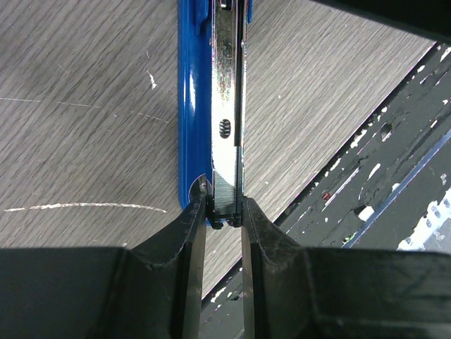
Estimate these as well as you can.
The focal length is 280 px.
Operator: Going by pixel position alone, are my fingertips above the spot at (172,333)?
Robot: yes
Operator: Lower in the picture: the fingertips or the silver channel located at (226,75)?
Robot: the fingertips
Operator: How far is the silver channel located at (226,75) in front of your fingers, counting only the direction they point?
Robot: 0.028 meters
